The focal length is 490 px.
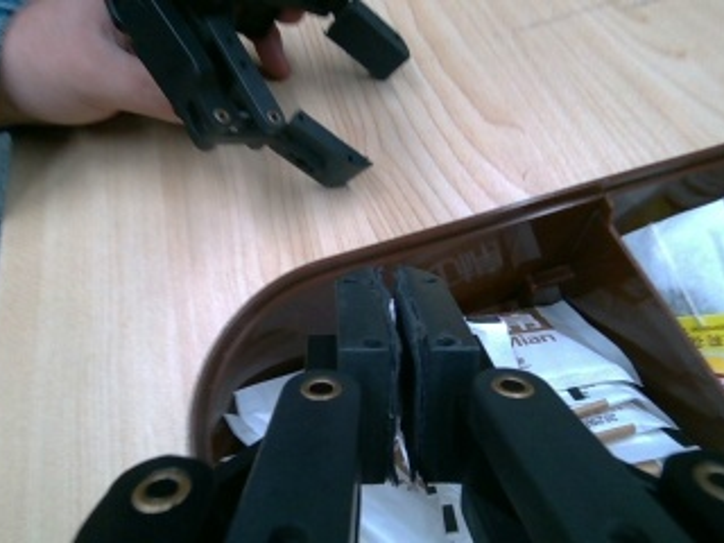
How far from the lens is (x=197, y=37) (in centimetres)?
18.2

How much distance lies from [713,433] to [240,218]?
18.7 centimetres

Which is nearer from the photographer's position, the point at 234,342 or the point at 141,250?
the point at 234,342

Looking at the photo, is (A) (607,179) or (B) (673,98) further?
(B) (673,98)

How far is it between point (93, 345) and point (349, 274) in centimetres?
14.7

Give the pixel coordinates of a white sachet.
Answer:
(397, 460)

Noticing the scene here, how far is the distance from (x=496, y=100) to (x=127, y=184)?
0.625ft

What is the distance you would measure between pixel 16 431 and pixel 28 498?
0.089ft

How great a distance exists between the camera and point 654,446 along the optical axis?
12.9 cm

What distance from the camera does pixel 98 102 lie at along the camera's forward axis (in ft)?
0.70

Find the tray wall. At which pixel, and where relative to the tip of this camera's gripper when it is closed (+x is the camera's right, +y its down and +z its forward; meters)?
(317, 277), offset (-0.017, -0.005, 0.024)

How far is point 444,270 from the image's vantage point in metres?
0.15

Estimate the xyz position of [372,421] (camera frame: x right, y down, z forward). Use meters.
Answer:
(0.002, 0.024, 0.077)

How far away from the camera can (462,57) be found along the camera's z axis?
0.27 m

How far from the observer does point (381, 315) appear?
8.7cm

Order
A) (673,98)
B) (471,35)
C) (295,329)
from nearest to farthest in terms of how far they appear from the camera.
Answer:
(295,329), (673,98), (471,35)

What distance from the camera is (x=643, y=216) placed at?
155 millimetres

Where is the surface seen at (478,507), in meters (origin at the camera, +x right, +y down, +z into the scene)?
(0.017, 0.035, 0.073)

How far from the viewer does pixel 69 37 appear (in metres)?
0.20
